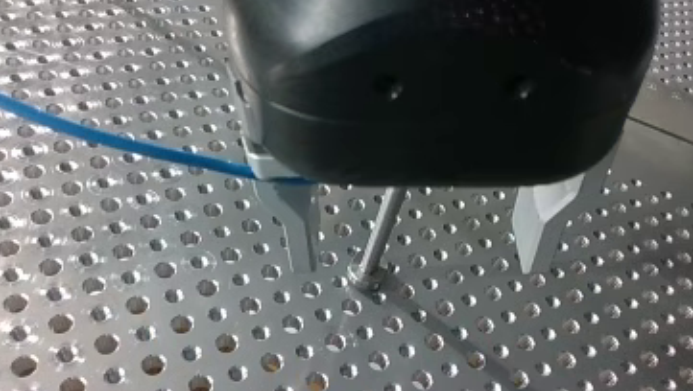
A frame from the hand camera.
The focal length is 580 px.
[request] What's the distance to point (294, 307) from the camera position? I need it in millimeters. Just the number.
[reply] 252
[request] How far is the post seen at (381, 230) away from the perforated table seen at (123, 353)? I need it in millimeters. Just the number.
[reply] 111
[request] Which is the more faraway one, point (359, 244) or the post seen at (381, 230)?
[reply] point (359, 244)
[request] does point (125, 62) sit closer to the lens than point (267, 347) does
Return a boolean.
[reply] false
